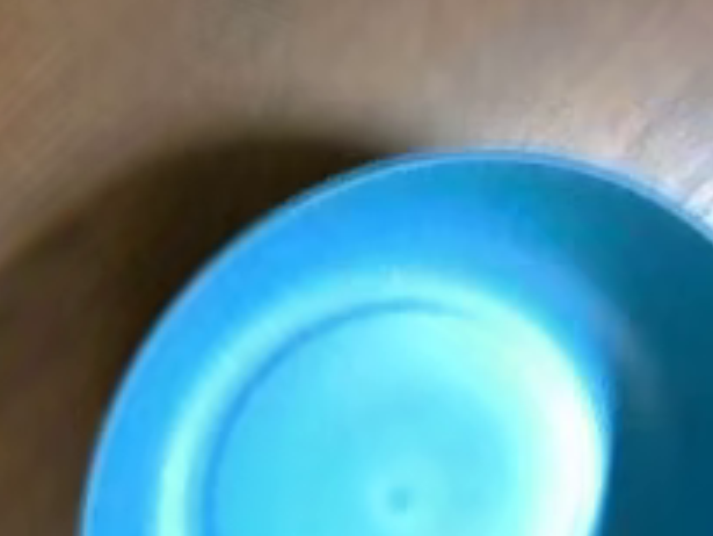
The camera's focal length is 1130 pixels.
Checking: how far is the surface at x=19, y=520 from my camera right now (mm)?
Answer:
311 mm
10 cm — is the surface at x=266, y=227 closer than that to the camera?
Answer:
no
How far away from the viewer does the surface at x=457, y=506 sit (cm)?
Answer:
35.0 cm
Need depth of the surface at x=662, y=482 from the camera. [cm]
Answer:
35.2 cm
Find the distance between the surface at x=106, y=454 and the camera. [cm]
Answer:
28.8 cm
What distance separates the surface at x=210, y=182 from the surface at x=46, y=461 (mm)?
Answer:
92 mm
